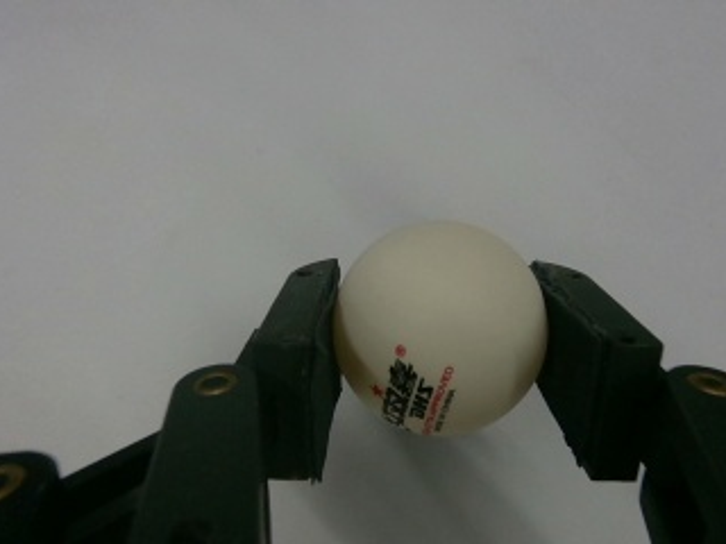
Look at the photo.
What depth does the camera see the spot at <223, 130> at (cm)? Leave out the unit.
16.2

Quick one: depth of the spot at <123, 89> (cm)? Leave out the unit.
16.7

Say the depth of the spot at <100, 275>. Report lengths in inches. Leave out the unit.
5.5

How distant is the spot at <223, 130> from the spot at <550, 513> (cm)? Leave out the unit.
14.7

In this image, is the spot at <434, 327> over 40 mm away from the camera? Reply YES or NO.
YES

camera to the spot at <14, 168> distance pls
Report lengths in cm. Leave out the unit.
15.2

